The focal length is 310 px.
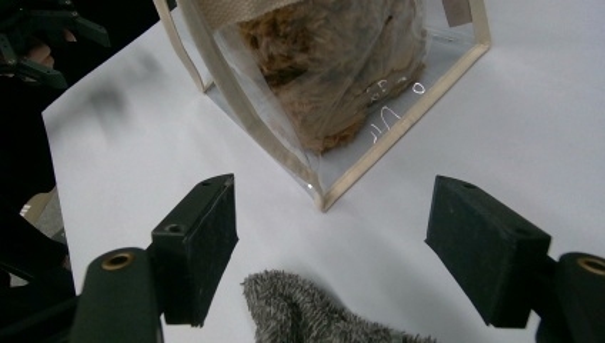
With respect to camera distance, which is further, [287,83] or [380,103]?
[380,103]

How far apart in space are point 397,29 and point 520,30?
5.14 inches

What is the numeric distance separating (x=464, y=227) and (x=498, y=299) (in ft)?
0.062

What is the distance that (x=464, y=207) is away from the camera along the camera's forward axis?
82 millimetres

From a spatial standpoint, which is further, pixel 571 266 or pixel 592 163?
pixel 592 163

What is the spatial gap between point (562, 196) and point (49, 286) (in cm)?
57.5

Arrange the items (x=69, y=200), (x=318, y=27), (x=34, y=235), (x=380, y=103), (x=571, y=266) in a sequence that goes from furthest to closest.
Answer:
1. (x=34, y=235)
2. (x=69, y=200)
3. (x=380, y=103)
4. (x=318, y=27)
5. (x=571, y=266)

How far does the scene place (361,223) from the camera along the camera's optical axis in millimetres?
221

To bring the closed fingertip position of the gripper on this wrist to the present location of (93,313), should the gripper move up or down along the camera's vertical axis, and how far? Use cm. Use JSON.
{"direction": "down", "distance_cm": 1.7}

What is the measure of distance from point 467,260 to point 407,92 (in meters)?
0.214

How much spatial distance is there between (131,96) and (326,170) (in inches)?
13.96

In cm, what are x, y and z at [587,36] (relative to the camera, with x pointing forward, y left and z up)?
(23.4, -21.6, 10.2)

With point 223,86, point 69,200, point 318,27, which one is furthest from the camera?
point 69,200

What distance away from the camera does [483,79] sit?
0.247 m

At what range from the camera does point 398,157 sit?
23.8 cm

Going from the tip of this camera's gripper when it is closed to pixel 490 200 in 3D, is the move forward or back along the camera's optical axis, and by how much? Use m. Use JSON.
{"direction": "back", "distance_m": 0.031}

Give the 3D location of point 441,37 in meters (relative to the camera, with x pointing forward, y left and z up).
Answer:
(0.290, -0.131, 0.126)

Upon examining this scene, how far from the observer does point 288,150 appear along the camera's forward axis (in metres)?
0.200

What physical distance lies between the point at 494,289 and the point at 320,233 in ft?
0.531

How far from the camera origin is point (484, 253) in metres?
0.074

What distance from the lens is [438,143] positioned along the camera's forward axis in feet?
0.761

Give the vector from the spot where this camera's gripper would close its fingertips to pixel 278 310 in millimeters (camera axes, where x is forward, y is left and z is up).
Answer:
(59, 22, -71)

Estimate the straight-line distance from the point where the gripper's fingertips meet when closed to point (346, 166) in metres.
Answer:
0.141

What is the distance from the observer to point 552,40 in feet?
0.798

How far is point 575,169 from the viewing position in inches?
7.39

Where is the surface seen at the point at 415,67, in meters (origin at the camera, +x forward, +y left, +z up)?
(0.260, -0.096, 0.087)
